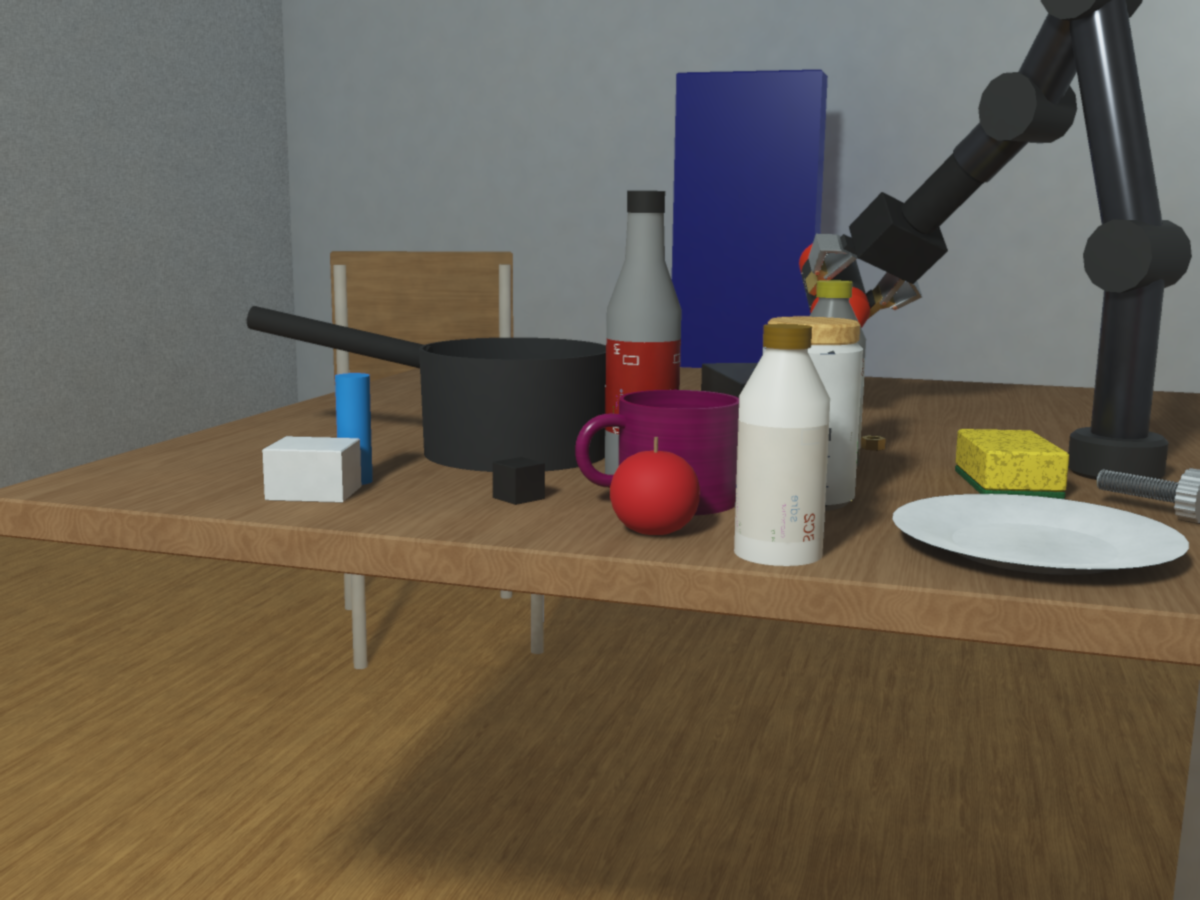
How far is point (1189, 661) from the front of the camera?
0.658 metres

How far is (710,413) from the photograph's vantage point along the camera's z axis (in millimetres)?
841

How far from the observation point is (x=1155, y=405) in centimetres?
136.6

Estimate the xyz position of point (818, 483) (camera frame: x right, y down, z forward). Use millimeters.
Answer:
(136, 21, 733)

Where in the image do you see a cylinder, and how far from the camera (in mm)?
(355, 416), 922 mm

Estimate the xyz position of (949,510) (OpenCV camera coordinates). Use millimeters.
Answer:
(247, 43, 830)

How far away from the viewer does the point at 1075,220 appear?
2.991 m

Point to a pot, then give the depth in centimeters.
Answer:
(482,392), 97.1 centimeters

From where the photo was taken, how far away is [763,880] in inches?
67.27

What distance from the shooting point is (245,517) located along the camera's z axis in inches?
32.83

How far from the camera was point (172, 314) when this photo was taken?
3924 millimetres

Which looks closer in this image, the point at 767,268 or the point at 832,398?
the point at 832,398

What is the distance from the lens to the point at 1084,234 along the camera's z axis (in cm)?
298.6

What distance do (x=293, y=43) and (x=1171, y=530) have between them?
4010mm

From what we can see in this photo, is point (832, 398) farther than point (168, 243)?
No

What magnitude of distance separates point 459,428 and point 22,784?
1416mm

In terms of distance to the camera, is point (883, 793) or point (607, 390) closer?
point (607, 390)

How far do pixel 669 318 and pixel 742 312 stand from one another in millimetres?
2090

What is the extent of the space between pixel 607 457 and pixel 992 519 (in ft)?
0.995
